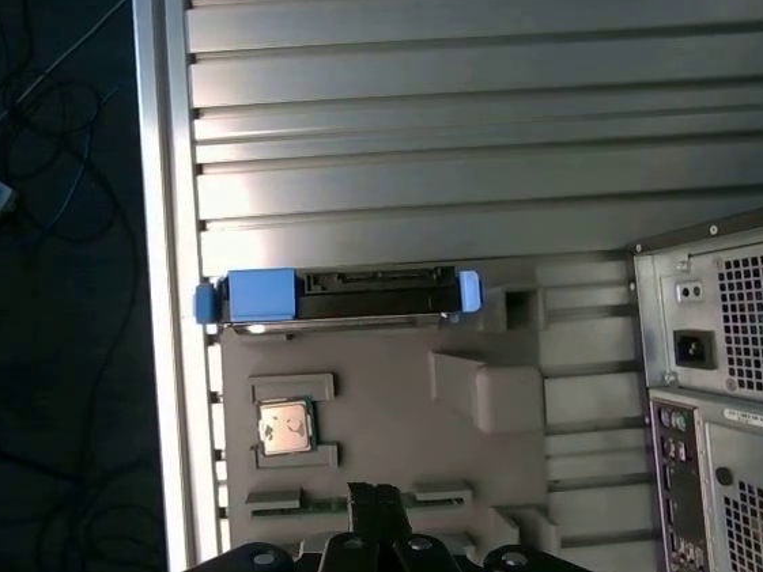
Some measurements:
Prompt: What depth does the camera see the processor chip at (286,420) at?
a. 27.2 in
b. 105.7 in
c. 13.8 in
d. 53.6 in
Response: c

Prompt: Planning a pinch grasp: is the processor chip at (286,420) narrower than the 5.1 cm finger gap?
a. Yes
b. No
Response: a

